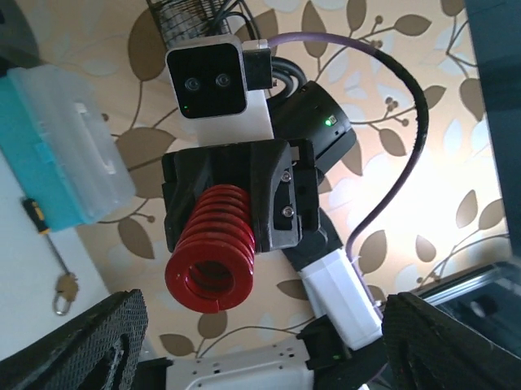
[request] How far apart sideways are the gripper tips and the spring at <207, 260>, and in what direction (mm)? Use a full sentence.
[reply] Centering the tool tip on the spring at <207, 260> calls for a sideways translation of 19 mm to the left.
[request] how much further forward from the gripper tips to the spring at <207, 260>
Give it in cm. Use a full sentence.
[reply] In the pointing direction, the distance still to close between the jaws and the spring at <207, 260> is 1.2 cm.
